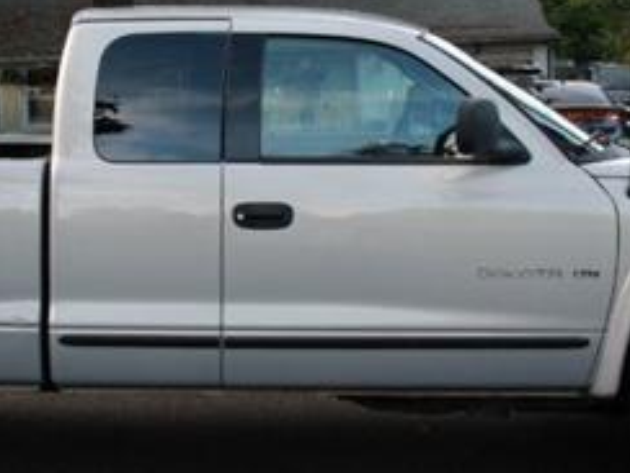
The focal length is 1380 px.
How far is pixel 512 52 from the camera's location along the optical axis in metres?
39.9

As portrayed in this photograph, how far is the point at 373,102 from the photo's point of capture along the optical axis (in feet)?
17.4

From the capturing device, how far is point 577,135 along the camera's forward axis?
553 centimetres

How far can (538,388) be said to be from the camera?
5.34 m

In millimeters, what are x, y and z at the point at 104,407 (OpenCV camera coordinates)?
(-1071, 867, 7031)

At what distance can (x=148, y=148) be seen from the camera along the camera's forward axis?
5.22 m

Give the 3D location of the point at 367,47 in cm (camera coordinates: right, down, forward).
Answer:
(20, -73, 534)

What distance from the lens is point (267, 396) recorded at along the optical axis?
23.8 ft

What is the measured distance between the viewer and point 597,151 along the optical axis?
18.0 ft

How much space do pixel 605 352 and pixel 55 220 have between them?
2.11 metres

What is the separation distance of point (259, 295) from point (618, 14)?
45662 mm

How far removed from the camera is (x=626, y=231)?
5.23 meters

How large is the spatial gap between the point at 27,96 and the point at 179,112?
104 ft

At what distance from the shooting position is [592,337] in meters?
5.28

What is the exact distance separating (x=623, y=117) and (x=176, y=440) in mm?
17232

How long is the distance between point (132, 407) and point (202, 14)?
8.00 feet

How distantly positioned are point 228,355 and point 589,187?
4.86 feet

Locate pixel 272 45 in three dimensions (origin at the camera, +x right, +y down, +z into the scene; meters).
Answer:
(-0.17, -0.74, 5.34)
